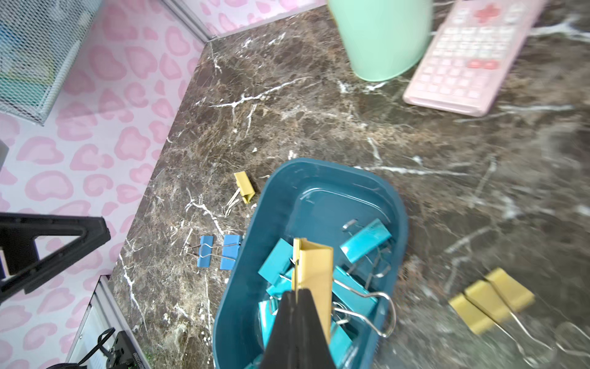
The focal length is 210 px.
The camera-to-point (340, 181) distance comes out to 0.25 m.
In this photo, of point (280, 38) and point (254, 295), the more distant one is point (280, 38).
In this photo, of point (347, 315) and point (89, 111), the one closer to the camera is point (347, 315).
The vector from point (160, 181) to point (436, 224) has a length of 0.60 m.
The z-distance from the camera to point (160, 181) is 0.55 m.
